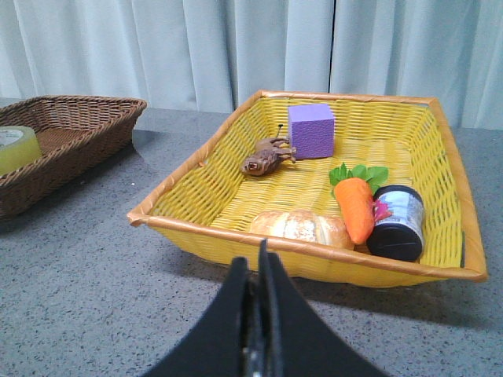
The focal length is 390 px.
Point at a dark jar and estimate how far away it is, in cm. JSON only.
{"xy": [395, 239], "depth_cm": 34.6}
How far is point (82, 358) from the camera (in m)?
0.294
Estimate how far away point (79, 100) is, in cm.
70.0
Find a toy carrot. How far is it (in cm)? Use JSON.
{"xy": [355, 184], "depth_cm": 40.8}
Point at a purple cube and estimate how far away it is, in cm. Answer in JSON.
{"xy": [311, 122], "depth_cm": 53.6}
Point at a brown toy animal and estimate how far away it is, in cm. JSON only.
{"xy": [269, 155], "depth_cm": 52.3}
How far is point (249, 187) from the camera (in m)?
0.509
